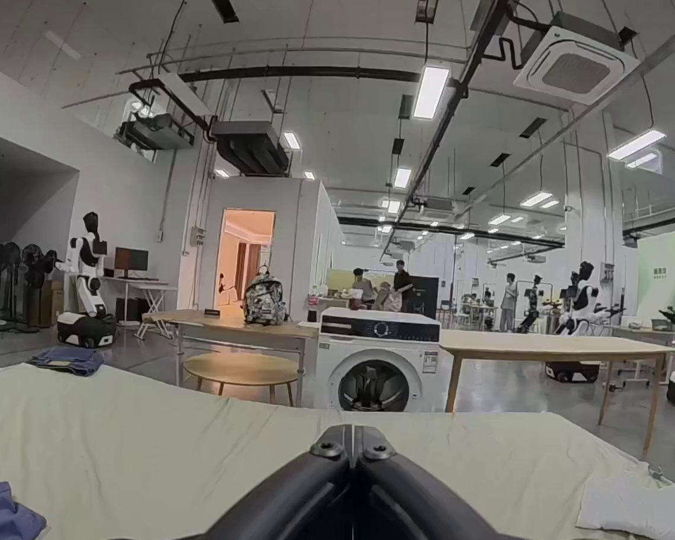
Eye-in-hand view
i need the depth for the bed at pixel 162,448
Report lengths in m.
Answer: 0.653m
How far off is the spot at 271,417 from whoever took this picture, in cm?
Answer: 95.7cm
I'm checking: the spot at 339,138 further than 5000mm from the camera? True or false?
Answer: true
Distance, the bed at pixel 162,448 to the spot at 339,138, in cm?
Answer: 906.5cm
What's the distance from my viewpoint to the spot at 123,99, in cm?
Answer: 554.9cm
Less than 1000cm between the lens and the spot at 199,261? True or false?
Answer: true
